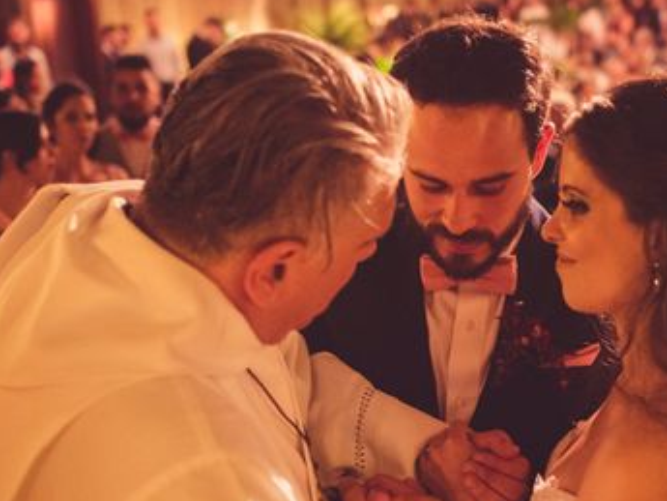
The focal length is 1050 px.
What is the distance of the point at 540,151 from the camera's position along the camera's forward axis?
2.37 m

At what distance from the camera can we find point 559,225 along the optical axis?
1.76m

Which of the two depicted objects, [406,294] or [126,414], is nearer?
[126,414]

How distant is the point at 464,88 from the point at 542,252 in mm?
392

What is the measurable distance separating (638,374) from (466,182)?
0.68 metres

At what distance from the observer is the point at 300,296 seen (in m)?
1.38

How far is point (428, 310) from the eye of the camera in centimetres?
225

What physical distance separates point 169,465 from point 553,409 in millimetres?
1172

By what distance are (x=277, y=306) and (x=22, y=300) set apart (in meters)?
0.31

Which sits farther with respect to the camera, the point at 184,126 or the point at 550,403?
the point at 550,403

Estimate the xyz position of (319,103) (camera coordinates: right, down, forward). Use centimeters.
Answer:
(-1, -17, 127)

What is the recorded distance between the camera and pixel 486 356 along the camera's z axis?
2208 millimetres

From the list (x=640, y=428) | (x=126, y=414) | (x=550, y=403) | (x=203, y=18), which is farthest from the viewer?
(x=203, y=18)

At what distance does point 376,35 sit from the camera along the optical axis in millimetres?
15646

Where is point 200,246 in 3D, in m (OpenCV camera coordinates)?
(-0.16, 0.00, 1.32)

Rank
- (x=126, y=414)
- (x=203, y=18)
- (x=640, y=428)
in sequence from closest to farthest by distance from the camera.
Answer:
1. (x=126, y=414)
2. (x=640, y=428)
3. (x=203, y=18)

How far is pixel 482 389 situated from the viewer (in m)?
2.21

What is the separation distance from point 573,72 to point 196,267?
10985mm

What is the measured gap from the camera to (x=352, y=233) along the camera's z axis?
1345 millimetres

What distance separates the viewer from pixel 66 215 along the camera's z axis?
4.68ft

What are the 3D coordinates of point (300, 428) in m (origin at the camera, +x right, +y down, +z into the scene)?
(-0.05, 0.26, 1.55)

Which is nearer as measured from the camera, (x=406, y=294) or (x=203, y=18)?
(x=406, y=294)

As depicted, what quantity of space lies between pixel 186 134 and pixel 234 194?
10 centimetres
